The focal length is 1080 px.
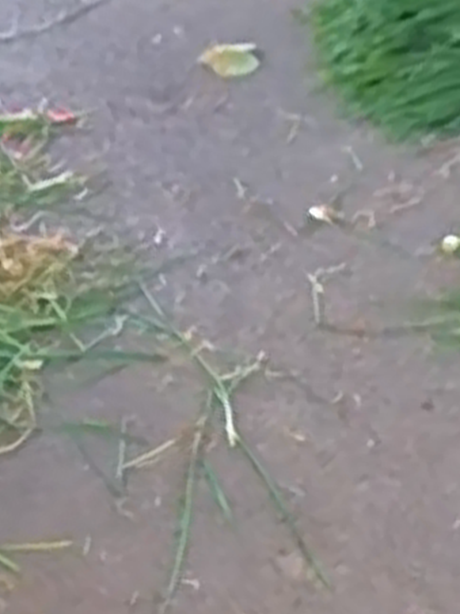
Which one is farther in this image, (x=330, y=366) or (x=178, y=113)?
(x=178, y=113)

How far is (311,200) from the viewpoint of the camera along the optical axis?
142.1cm

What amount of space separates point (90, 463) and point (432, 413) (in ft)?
1.145

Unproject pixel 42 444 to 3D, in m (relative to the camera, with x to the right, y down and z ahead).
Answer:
(-0.188, 0.138, 1.075)

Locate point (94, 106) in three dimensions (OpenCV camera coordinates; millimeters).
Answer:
(-203, -296, 1651)

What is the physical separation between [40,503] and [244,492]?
0.196m

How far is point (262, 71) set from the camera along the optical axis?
68.01 inches

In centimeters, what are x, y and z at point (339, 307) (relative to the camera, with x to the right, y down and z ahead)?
(12.5, 0.2, 124.3)

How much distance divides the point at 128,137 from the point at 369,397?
2.086 ft

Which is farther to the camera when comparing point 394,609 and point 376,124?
point 376,124

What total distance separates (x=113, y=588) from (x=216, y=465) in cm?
18.0

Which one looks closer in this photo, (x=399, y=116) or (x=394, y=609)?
(x=394, y=609)

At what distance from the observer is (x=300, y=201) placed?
4.668 ft

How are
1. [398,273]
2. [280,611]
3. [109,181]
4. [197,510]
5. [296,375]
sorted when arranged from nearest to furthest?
[280,611] < [197,510] < [296,375] < [398,273] < [109,181]

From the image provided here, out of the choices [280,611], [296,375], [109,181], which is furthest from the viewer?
[109,181]

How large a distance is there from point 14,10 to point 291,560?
4.466 ft

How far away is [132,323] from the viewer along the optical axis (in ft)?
4.046

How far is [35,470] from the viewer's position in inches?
41.28

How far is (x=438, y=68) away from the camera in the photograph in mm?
1625

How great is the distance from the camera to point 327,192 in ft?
4.719

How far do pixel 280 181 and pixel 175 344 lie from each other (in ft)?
1.189

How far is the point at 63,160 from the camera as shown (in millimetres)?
1538

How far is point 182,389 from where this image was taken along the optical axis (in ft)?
3.746
